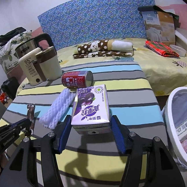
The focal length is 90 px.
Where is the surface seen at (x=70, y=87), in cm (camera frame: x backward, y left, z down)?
(-28.1, 7.6, -2.0)

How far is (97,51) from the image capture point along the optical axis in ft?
2.200

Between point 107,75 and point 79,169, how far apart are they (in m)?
0.272

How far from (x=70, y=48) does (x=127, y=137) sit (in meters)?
1.357

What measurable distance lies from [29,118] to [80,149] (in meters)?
0.160

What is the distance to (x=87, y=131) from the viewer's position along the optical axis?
11.4 cm

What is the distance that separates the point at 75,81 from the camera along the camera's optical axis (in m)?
0.234

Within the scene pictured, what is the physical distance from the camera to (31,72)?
1.065ft

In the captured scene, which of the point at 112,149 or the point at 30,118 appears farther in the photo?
the point at 30,118

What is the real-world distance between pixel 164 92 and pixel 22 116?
0.755 meters

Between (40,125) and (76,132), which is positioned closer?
(76,132)

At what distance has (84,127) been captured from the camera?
0.105m

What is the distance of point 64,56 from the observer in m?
0.911

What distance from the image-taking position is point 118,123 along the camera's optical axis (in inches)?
3.57

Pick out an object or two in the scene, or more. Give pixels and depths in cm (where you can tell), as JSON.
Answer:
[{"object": "bed", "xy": [164, 71], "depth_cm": 39.3}, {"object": "drink carton", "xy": [91, 109], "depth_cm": 11.6}, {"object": "white waste bin", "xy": [169, 115]}, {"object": "folded polka-dot blanket", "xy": [104, 48], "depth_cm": 62.9}, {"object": "red plaid cloth", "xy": [160, 48]}, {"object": "blue patterned panel", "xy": [92, 21], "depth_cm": 98.5}]

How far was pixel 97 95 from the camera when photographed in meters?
0.131

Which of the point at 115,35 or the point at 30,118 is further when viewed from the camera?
the point at 115,35

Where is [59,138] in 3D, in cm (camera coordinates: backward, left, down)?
(-6.9, 3.1, 4.1)
